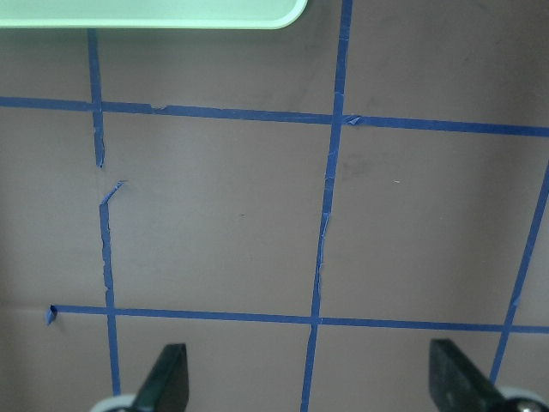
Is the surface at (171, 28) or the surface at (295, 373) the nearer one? the surface at (171, 28)
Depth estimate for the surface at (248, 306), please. 47.0 cm
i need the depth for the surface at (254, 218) 43.7 cm
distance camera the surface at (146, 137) 40.8 cm
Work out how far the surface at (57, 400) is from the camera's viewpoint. 50.8 cm
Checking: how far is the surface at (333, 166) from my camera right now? 42.1 cm
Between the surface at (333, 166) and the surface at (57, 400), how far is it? 45.6 cm
